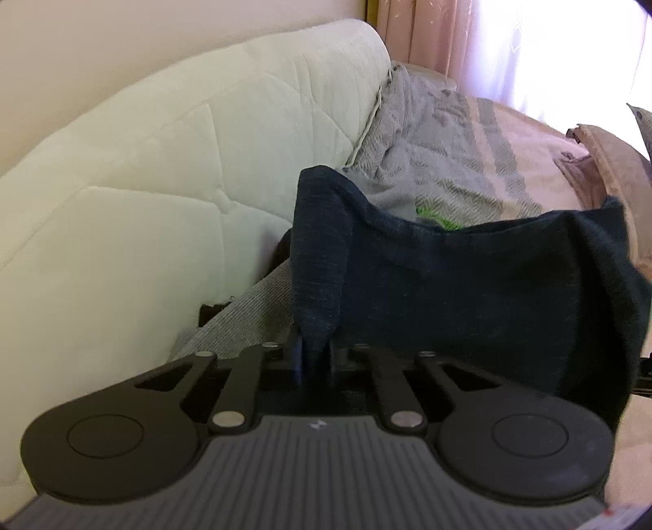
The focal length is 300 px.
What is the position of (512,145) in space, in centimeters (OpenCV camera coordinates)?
(50.1, -31.1, 64.7)

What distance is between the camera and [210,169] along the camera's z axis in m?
0.203

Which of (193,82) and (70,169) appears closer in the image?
(70,169)

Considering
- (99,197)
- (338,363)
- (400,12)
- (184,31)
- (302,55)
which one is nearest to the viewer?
(338,363)

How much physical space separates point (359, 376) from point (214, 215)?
152 mm

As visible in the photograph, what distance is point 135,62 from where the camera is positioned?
231 mm

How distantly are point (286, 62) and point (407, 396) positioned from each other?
0.409m

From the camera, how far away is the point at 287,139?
0.308m

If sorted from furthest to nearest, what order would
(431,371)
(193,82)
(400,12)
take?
(400,12) > (193,82) > (431,371)

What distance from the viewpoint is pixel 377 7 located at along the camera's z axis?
3.771ft

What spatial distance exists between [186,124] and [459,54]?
1538mm

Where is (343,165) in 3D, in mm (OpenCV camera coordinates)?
(30, -147, 439)

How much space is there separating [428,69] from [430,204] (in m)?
1.278

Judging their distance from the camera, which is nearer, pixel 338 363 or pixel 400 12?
pixel 338 363

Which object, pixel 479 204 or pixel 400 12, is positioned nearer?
pixel 479 204

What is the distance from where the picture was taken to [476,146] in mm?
599

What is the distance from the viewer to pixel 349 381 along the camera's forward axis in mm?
96

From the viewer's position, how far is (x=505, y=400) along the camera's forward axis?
61 millimetres

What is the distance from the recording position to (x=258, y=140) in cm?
26.4

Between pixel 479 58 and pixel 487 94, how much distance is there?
0.672 ft

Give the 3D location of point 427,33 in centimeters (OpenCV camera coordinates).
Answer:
(52.7, -116.7, 114.7)

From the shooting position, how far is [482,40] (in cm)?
103.5

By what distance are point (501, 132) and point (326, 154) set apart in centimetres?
62.3
